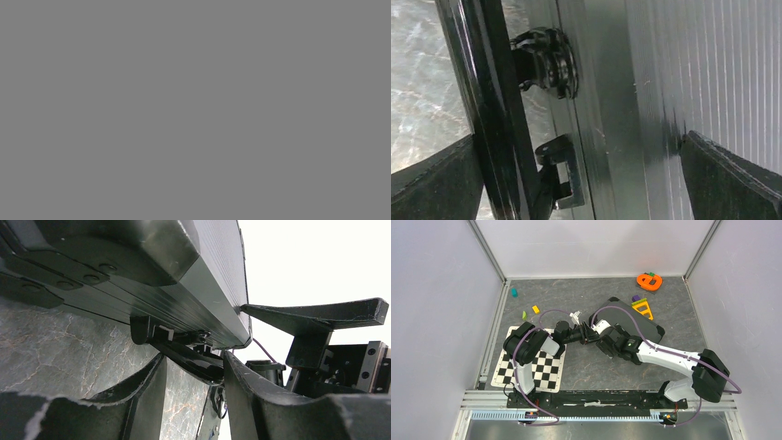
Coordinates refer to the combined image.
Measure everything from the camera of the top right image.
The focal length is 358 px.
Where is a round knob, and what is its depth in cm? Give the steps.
Location: (548, 64)
Endpoints: (537, 27), (550, 91)
Size in pixels = √((550 − 537)² + (91 − 27)²) = 65 px
True size ≈ 2.7 cm
Distance = focal length × true size ÷ size in pixels = 358 × 2.7 ÷ 65 = 14.9 cm
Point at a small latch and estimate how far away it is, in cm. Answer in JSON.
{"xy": [561, 175], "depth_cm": 17.0}
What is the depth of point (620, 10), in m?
0.12
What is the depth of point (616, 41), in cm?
12.5
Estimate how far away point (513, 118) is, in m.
0.12
